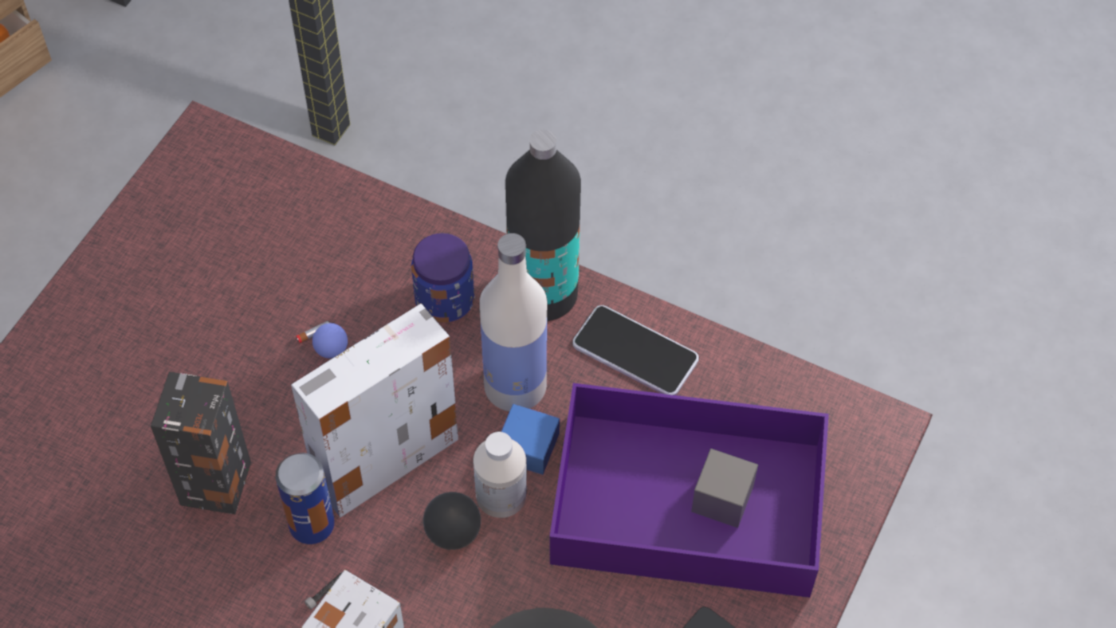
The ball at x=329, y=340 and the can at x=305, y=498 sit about 0.3m from each other.
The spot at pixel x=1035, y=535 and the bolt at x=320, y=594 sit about 1.6m from each other.
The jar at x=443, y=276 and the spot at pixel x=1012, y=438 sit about 1.5m from each other.
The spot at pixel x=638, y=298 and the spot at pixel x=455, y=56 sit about 1.6m from each other.
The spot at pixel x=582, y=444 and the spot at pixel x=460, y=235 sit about 0.3m from each other.
